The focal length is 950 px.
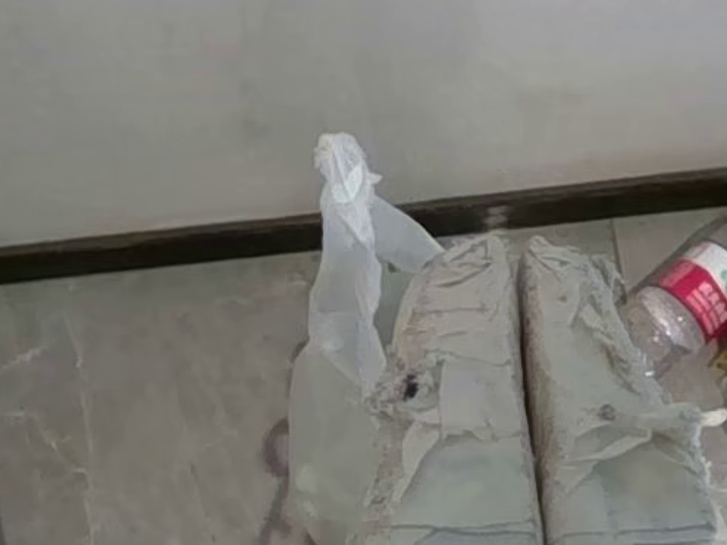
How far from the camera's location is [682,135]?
2.359 ft

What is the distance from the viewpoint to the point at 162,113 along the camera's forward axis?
2.173 feet

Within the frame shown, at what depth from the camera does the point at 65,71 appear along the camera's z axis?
61.5 centimetres

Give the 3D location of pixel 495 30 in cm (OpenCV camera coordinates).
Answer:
(8.3, -15.1, 59.9)

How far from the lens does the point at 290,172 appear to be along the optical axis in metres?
0.738

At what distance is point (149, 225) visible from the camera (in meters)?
0.799

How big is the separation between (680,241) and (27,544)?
1.904 ft

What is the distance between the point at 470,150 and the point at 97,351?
355 mm

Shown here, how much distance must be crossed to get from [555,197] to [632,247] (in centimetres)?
7.8

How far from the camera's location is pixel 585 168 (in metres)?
0.758

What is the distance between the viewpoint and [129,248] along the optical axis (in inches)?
32.33

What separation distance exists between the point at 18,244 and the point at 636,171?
51.7 centimetres

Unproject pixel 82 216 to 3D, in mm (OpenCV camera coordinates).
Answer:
(-224, -43, 783)

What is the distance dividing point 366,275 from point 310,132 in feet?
0.773

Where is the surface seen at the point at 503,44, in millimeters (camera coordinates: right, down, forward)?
(90, -145, 615)

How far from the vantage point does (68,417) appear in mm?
788

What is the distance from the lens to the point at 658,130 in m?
0.709
